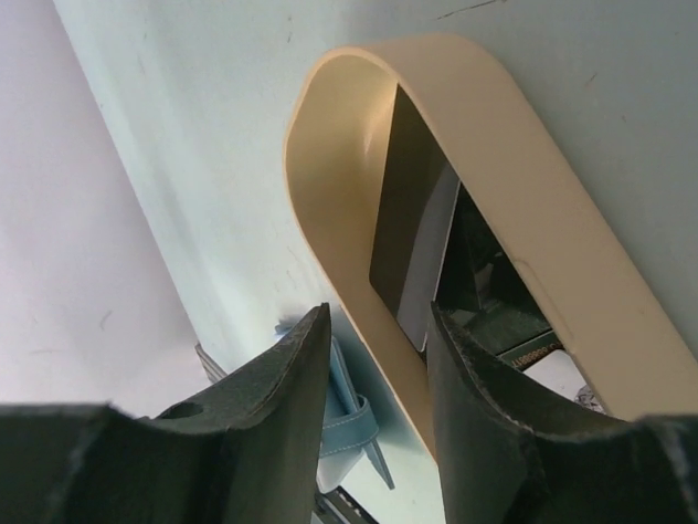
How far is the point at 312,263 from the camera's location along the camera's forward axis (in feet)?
1.05

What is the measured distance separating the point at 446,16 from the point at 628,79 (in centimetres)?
6.4

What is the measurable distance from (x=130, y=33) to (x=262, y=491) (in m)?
0.48

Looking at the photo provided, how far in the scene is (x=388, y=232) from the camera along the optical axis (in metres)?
0.18

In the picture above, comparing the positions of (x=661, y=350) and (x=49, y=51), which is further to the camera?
(x=49, y=51)

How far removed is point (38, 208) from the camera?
2.474ft

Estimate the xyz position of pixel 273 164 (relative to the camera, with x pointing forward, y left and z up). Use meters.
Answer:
(0.306, 0.047, 0.062)

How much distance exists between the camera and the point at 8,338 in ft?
2.50

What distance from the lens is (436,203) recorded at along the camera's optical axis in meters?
0.15

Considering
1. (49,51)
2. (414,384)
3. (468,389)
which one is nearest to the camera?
(468,389)

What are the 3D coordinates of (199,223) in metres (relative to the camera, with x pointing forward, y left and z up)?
(0.523, 0.160, 0.041)

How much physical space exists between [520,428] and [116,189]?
33.90 inches

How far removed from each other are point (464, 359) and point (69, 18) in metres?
0.74

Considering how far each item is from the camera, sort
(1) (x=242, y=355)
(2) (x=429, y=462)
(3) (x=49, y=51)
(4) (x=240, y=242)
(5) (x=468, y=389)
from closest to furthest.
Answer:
(5) (x=468, y=389) < (2) (x=429, y=462) < (4) (x=240, y=242) < (1) (x=242, y=355) < (3) (x=49, y=51)

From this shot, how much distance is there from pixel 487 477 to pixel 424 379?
12.8 cm

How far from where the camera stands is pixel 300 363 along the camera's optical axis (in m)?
0.10

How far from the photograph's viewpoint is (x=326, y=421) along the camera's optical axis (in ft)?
0.93

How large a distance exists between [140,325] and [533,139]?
0.86 metres

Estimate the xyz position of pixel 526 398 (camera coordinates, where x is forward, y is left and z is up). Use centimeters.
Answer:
(7.8, -3.0, -2.3)

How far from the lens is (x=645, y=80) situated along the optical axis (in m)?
0.11

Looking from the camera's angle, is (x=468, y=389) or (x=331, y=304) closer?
(x=468, y=389)

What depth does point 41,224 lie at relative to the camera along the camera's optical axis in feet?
2.49

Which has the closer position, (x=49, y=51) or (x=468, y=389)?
(x=468, y=389)
